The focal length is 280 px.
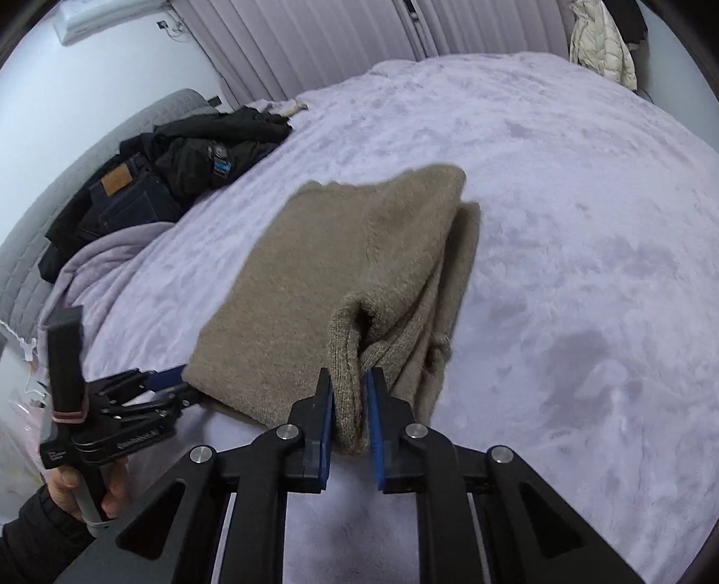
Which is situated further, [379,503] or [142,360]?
[142,360]

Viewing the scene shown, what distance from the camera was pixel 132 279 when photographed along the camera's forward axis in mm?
518

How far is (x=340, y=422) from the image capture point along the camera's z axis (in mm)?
98

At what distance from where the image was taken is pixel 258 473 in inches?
2.28

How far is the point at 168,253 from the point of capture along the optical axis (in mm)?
514

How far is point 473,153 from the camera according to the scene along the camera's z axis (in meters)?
0.31

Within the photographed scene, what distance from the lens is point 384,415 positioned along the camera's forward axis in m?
0.09

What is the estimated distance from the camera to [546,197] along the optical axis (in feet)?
0.73

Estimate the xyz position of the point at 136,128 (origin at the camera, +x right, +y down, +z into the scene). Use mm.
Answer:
(-1107, -856, 908)

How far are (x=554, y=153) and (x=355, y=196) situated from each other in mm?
255

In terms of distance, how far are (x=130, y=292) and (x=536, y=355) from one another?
27.42 inches

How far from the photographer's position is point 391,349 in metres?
0.13

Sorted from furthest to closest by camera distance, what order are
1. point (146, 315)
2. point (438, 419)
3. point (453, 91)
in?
point (453, 91) → point (146, 315) → point (438, 419)

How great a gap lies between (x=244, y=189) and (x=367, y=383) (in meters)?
0.58

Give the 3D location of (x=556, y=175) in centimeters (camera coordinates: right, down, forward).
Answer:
(21.4, -12.9, 23.3)

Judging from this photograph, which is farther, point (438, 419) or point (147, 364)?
point (147, 364)

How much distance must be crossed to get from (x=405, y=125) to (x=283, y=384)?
483mm

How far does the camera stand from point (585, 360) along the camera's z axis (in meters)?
0.12

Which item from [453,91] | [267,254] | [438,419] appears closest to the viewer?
[438,419]

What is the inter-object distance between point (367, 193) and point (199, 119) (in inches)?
23.98

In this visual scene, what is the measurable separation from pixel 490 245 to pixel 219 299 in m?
0.30

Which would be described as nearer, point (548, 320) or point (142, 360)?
point (548, 320)

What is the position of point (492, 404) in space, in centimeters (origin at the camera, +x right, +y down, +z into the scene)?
(7.5, 6.1, 13.6)
